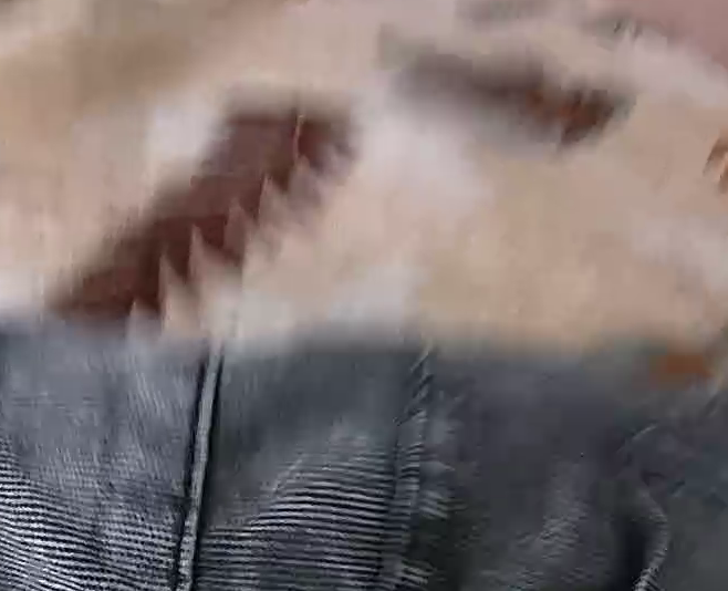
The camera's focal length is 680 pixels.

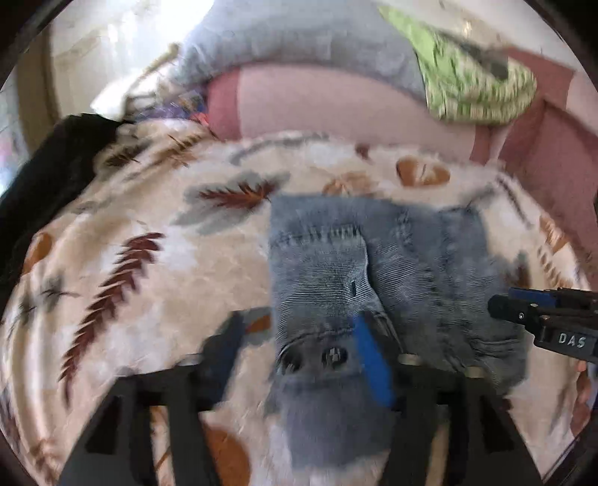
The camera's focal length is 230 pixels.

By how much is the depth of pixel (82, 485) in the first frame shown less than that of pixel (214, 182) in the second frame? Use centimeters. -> 21.7 cm.
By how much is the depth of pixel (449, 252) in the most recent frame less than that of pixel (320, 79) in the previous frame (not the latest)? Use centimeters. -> 12.0 cm.
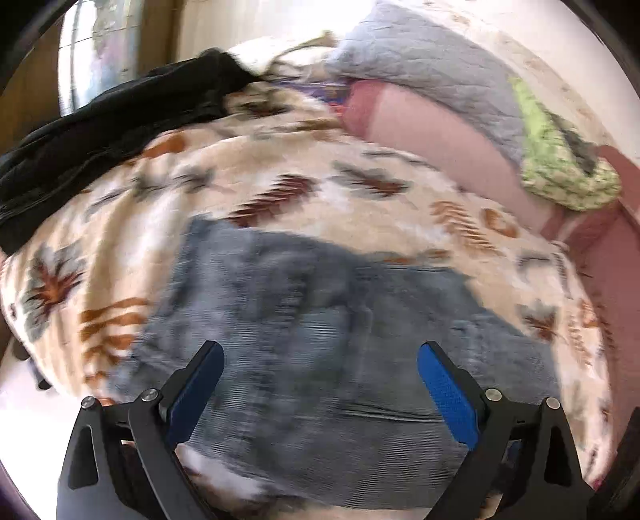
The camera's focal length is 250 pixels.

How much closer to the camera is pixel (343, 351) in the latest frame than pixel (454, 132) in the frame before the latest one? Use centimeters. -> 27.4 cm.
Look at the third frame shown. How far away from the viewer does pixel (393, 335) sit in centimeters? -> 18.2 cm.
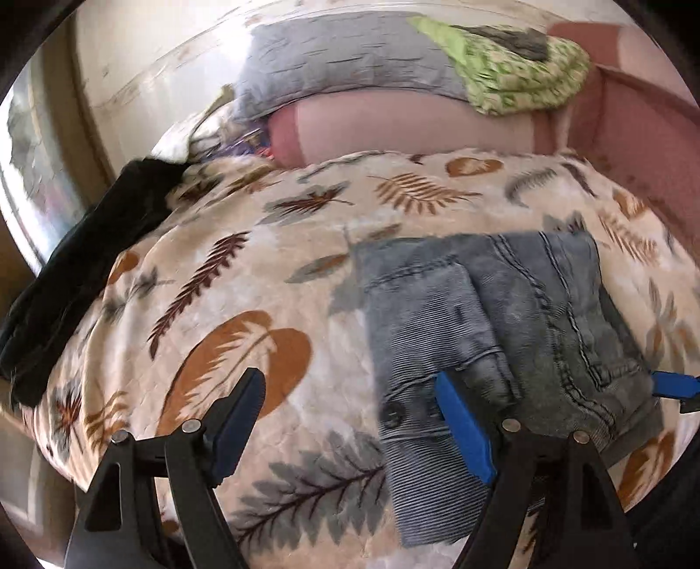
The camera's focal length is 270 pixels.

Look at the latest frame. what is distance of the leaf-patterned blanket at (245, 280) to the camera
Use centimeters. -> 28.8 cm.
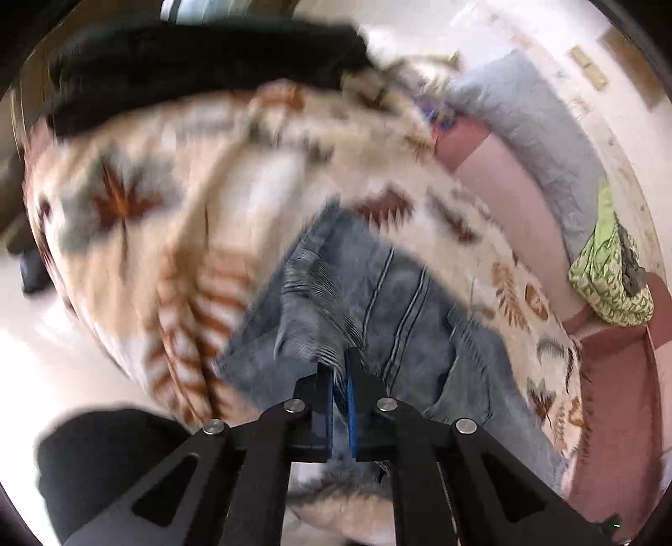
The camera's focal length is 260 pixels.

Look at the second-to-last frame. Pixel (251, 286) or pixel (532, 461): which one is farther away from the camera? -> Pixel (251, 286).
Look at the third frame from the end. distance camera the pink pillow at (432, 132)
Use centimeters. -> 51.1 cm.
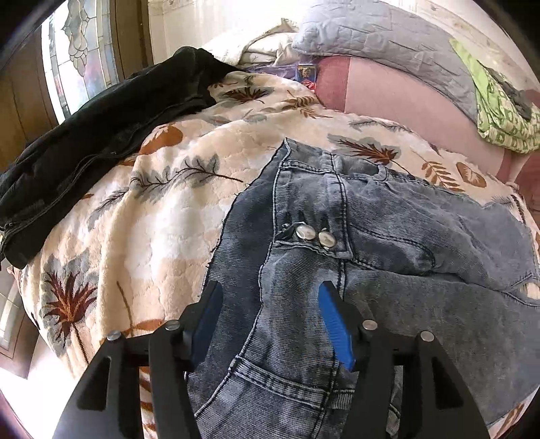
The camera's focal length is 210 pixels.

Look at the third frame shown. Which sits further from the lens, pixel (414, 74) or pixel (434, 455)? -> Pixel (414, 74).
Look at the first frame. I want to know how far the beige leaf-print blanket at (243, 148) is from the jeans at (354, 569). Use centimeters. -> 18.0 cm.
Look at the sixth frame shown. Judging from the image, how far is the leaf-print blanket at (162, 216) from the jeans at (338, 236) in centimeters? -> 16.7 cm.
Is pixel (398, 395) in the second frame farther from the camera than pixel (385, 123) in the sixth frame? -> No.
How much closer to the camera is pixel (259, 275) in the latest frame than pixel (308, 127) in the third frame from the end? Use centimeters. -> 40.7 cm.
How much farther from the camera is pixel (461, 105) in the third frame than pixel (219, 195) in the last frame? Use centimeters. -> 22.4 cm.
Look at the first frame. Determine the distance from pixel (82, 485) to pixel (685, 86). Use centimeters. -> 44.3 cm.
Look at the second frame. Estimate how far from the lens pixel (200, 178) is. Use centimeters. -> 32.4 cm.
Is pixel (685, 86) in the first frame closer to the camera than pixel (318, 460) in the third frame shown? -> No.
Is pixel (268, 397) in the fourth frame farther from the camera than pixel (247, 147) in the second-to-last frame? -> No.
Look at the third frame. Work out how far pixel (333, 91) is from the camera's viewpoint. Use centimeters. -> 52.7 cm.
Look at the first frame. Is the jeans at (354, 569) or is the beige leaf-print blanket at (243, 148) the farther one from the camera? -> The beige leaf-print blanket.
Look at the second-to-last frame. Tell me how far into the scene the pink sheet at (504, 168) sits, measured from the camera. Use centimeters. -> 52.3 cm.
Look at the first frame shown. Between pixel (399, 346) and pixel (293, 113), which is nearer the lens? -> Pixel (399, 346).
